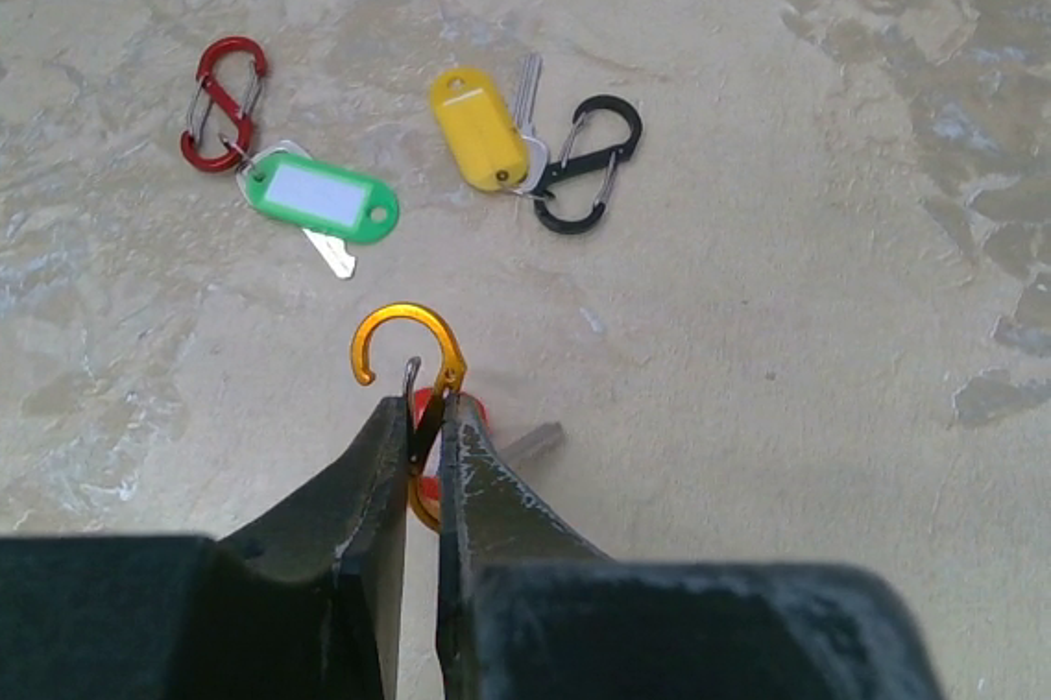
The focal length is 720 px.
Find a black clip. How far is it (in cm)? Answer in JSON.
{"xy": [604, 157], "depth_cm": 22.6}
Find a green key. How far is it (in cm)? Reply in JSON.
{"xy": [305, 193], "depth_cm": 22.5}
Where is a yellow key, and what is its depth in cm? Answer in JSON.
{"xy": [490, 152], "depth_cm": 22.7}
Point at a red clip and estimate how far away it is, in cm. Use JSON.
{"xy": [231, 45], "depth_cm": 24.4}
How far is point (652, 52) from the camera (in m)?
0.24
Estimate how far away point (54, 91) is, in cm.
24.4
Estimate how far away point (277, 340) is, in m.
0.21
